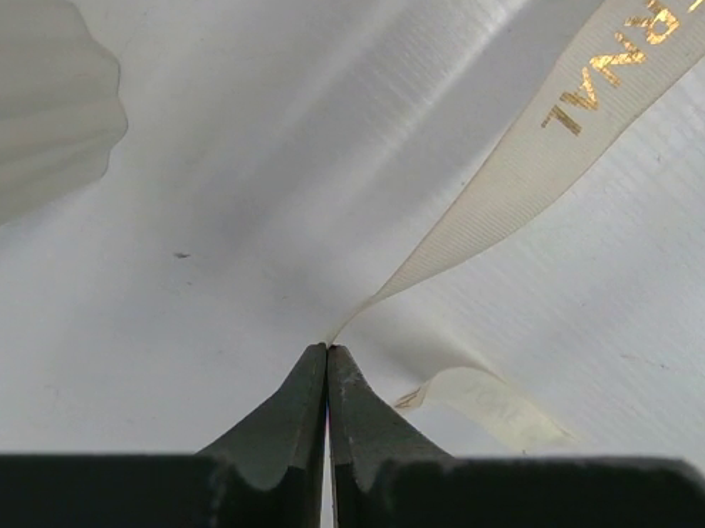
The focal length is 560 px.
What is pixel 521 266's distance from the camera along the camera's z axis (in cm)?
22.7

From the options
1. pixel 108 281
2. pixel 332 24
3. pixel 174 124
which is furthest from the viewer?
pixel 108 281

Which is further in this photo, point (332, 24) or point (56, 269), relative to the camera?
point (56, 269)

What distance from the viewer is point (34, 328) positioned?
26.6cm

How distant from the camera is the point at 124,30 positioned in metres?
0.20

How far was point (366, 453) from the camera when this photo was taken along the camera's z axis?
0.07 meters

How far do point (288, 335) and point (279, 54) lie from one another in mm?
118

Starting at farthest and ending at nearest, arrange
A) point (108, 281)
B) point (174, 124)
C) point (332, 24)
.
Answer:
point (108, 281)
point (174, 124)
point (332, 24)

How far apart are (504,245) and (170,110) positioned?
0.463 feet

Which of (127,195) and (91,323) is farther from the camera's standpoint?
(91,323)

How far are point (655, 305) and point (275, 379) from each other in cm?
16.7

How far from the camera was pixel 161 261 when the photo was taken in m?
0.24

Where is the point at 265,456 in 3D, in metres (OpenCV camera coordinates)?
(-0.012, 0.026, 0.073)

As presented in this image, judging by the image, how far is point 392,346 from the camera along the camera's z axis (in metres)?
0.25

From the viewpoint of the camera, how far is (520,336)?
9.45 inches

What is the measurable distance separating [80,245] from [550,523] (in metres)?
0.25

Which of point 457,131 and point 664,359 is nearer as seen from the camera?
point 457,131

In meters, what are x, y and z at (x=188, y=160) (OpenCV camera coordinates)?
(-0.066, -0.042, 0.224)

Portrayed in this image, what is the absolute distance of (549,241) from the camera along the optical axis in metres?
0.22

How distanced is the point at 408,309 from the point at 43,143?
15.0 cm

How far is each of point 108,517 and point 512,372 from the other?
237 mm

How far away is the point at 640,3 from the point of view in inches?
6.79

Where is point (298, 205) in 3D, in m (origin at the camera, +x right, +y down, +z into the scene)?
(-0.022, -0.023, 0.227)
